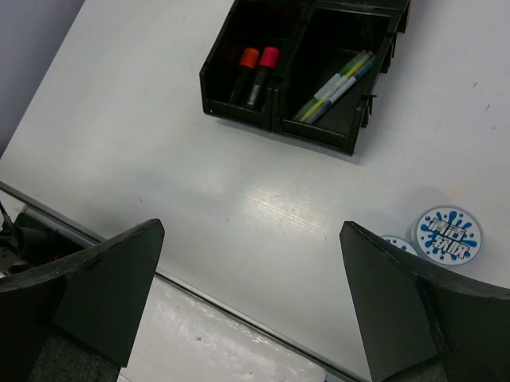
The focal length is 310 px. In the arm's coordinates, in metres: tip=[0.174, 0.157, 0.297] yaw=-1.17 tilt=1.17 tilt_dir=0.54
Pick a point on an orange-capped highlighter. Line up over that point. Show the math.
Orange-capped highlighter: at (249, 61)
Going straight down, the gripper lands at: (329, 260)
Gap right in the image ≈ -0.106 m
Gap up in the image ≈ 0.313 m
Image right, in the arm's axes = (cos(yaw), sin(yaw)) = (cos(-1.17), sin(-1.17)) = (0.390, -0.921)
Image up, in the arm's axes = (-sin(yaw), cos(yaw)) = (0.921, 0.390)
Move = gap right × image right + gap up × image up = -0.106 × (0.390, -0.921) + 0.313 × (0.921, 0.390) = (0.247, 0.220) m
Goal = tip + move = (0.174, 0.157) + (0.247, 0.220) = (0.421, 0.377) m
Length of the move = √(0.247² + 0.220²) = 0.331 m
Lined up already (within 0.02 m)? 0.331 ≥ 0.02, so no
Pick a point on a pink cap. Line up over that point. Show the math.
Pink cap: at (272, 53)
Going straight down, the gripper lands at: (329, 260)
Gap right in the image ≈ -0.069 m
Gap up in the image ≈ 0.320 m
Image right, in the arm's axes = (cos(yaw), sin(yaw)) = (cos(-1.17), sin(-1.17)) = (0.390, -0.921)
Image up, in the arm's axes = (-sin(yaw), cos(yaw)) = (0.921, 0.390)
Move = gap right × image right + gap up × image up = -0.069 × (0.390, -0.921) + 0.320 × (0.921, 0.390) = (0.268, 0.188) m
Goal = tip + move = (0.174, 0.157) + (0.268, 0.188) = (0.442, 0.345) m
Length of the move = √(0.268² + 0.188²) = 0.327 m
Lined up already (within 0.02 m)? 0.327 ≥ 0.02, so no
